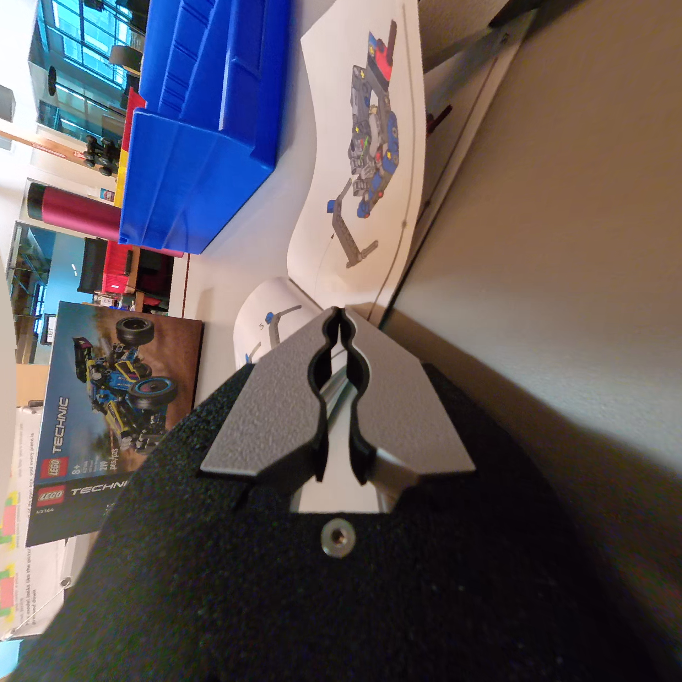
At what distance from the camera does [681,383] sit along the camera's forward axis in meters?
0.064

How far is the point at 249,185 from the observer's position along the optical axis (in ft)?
0.913

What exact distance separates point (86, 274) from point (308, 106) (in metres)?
2.832

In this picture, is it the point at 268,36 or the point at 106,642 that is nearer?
the point at 106,642

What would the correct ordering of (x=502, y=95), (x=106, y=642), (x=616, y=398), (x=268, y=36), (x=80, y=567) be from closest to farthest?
(x=106, y=642) < (x=616, y=398) < (x=502, y=95) < (x=268, y=36) < (x=80, y=567)

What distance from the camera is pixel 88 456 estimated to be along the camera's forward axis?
317 millimetres

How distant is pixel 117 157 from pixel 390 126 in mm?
2536

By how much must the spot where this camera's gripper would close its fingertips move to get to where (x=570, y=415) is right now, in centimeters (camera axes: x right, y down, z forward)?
(6.3, 3.5, -7.4)

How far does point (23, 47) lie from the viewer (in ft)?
13.851

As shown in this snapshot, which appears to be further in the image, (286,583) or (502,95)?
(502,95)

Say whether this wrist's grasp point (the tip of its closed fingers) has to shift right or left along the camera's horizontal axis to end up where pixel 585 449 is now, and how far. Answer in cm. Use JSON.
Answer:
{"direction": "right", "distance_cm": 6.4}

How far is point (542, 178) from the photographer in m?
0.090

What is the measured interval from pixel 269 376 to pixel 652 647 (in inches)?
4.37

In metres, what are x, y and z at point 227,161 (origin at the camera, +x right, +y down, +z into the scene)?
(-0.096, -0.151, 0.242)

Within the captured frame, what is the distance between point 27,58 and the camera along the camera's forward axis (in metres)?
4.271

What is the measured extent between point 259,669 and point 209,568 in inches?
0.59

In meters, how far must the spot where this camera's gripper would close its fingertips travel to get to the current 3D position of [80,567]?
0.503

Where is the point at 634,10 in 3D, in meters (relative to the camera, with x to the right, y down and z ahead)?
(0.079, -0.089, 0.077)

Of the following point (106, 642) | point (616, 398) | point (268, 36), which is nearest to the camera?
point (106, 642)

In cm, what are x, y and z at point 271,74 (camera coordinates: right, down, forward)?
(-6.0, -23.4, 25.0)

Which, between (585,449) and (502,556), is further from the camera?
(585,449)

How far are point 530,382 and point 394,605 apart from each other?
72 millimetres

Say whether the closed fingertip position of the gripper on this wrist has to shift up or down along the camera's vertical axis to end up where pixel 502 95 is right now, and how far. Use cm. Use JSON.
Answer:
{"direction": "up", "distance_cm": 7.4}

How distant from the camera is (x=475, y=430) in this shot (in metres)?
0.074

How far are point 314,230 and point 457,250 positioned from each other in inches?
3.89

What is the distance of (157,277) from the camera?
5.464 feet

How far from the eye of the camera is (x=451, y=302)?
0.361ft
